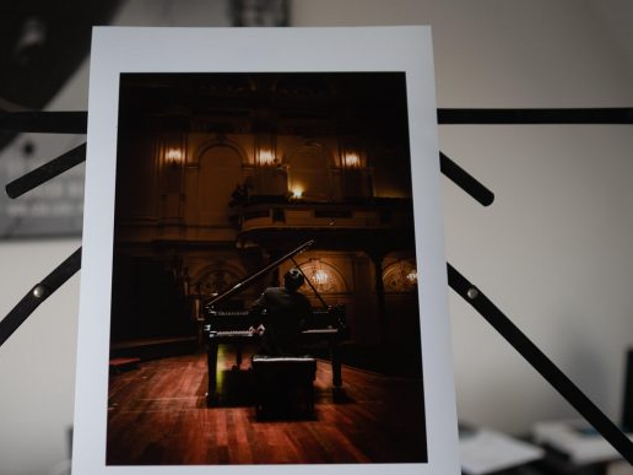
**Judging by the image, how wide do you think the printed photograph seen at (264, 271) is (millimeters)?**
229

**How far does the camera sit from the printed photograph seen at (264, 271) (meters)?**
0.343

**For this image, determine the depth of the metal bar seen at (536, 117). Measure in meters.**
0.351

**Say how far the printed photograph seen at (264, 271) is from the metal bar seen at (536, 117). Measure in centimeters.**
19.2

